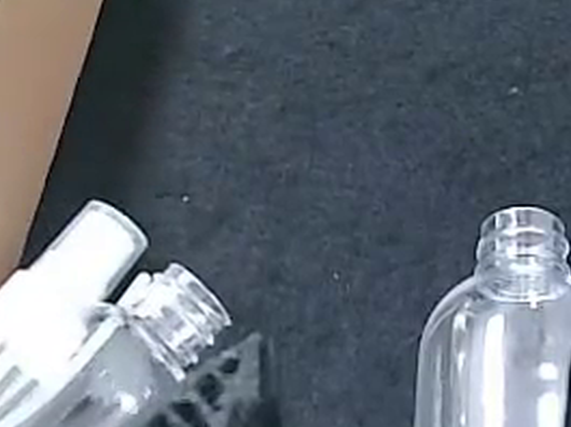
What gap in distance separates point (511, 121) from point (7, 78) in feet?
0.42

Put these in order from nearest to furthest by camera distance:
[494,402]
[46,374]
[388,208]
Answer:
1. [494,402]
2. [46,374]
3. [388,208]

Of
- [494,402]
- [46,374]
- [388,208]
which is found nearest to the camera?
[494,402]

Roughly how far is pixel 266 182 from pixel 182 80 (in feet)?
0.15

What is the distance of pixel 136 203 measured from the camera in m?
0.26

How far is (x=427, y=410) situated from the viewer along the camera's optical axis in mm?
195

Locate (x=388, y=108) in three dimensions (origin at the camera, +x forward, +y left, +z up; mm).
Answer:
(262, -28, 28)

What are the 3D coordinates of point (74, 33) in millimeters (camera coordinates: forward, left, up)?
(287, 60, 52)

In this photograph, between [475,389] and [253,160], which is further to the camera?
[253,160]

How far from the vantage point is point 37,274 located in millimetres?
232

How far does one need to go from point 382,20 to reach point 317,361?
0.358 feet

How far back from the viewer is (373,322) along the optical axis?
0.23m

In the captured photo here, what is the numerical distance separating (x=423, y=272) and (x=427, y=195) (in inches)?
0.90

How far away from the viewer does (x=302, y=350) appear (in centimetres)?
22.5

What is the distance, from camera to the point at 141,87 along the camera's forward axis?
28.5cm

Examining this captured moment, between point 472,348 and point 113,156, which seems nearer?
point 472,348

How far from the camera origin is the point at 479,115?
0.834ft

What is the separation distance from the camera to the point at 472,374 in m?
0.18

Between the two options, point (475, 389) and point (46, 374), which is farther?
point (46, 374)

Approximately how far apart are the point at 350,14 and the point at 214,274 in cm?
9.3

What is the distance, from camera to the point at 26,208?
0.854 feet

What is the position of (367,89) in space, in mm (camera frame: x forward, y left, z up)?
(268, -23, 34)

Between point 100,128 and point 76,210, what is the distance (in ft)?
0.09
